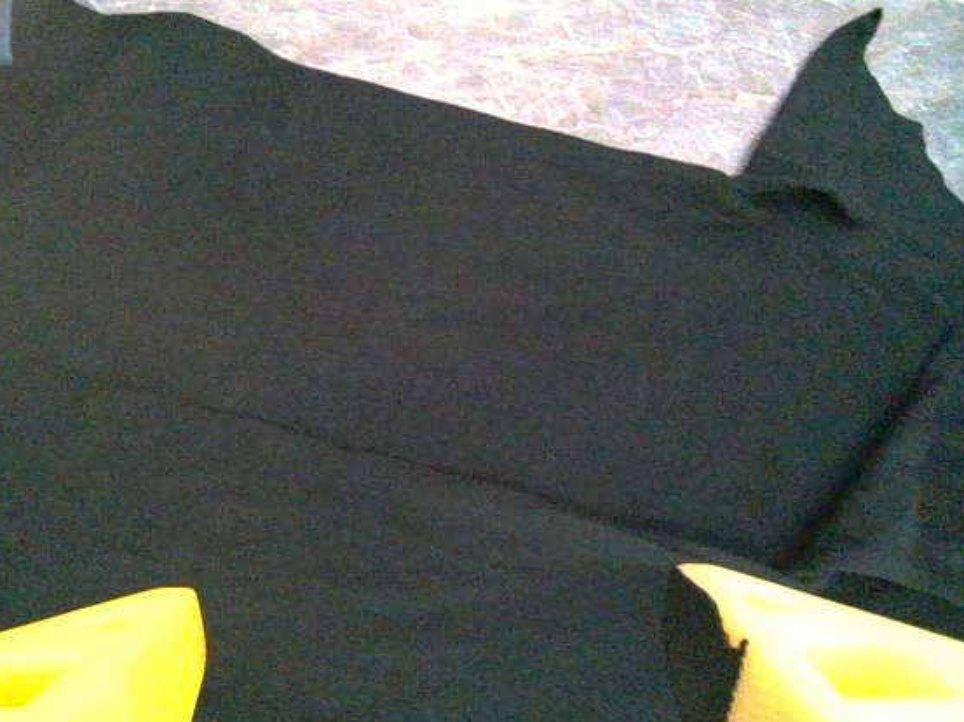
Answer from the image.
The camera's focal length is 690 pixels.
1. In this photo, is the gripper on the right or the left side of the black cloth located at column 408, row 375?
right
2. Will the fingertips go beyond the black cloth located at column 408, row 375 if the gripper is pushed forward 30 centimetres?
Yes.
